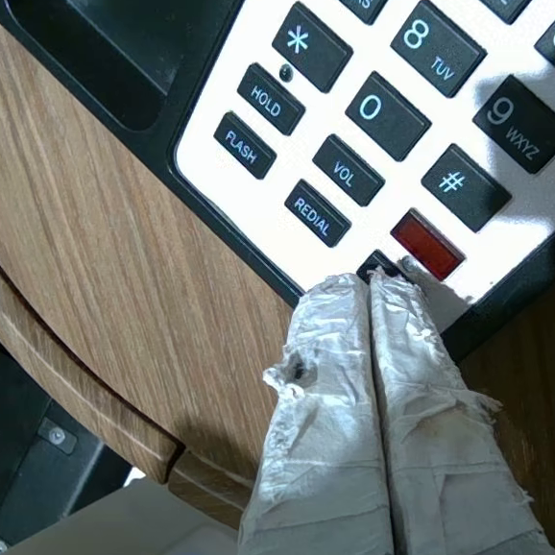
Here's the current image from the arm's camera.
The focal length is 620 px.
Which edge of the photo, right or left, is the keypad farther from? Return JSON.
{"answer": "left"}
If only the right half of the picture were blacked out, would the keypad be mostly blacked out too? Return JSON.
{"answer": "yes"}
